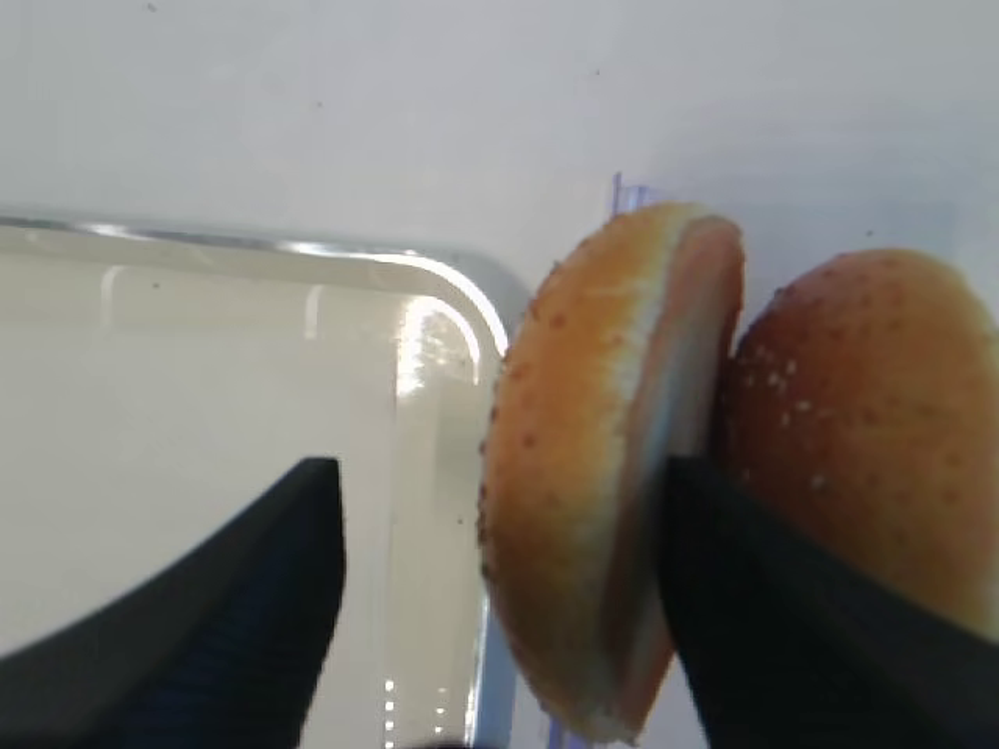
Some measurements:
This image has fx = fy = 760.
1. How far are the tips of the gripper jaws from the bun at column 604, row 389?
About 32 millimetres from the bun at column 604, row 389.
